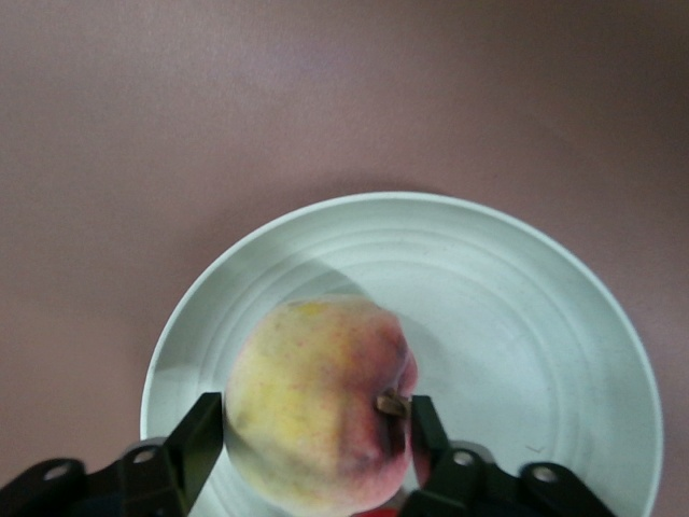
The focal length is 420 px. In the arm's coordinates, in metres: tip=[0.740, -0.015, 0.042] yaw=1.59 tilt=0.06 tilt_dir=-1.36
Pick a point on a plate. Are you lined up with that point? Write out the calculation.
Plate: at (534, 368)
Going straight down, the gripper lands at: (319, 411)
Offset right in the image ≈ 0.097 m
Offset up in the image ≈ 0.002 m
Image right, in the arm's axes = (cos(yaw), sin(yaw)) = (cos(1.59), sin(1.59)) = (-0.019, 1.000)
Image up, in the arm's axes = (-sin(yaw), cos(yaw)) = (-1.000, -0.019)
Move = offset right × image right + offset up × image up = 0.097 × (-0.019, 1.000) + 0.002 × (-1.000, -0.019) = (-0.004, 0.097) m
New position = tip + move = (0.740, -0.015) + (-0.004, 0.097) = (0.736, 0.082) m
Distance to move = √((-0.004)² + 0.097²) = 0.097 m
Lined up (within 0.02 m)? 0.097 ≥ 0.02, so no
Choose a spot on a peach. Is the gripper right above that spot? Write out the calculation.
Peach: at (321, 382)
Going straight down, the gripper lands at: (319, 411)
Offset right in the image ≈ 0.004 m
Offset up in the image ≈ 0.026 m
Image right, in the arm's axes = (cos(yaw), sin(yaw)) = (cos(1.59), sin(1.59)) = (-0.019, 1.000)
Image up, in the arm's axes = (-sin(yaw), cos(yaw)) = (-1.000, -0.019)
Move = offset right × image right + offset up × image up = 0.004 × (-0.019, 1.000) + 0.026 × (-1.000, -0.019) = (-0.026, 0.004) m
New position = tip + move = (0.740, -0.015) + (-0.026, 0.004) = (0.714, -0.011) m
Distance to move = √((-0.026)² + 0.004²) = 0.026 m
Lined up (within 0.02 m)? 0.026 ≥ 0.02, so no
